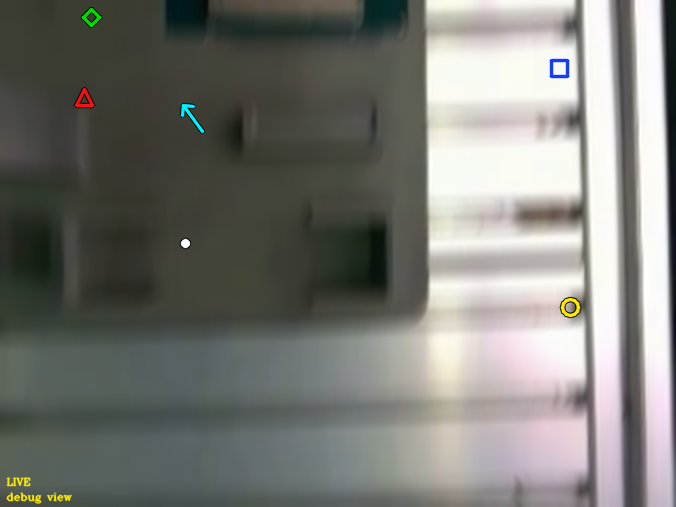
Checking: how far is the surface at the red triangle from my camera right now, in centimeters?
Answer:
34.5
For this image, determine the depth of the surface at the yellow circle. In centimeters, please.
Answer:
36.0
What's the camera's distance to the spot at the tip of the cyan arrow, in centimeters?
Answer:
34.5
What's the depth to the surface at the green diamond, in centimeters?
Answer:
34.4
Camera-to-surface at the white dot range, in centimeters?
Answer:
34.7
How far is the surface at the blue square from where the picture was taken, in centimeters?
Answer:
35.1
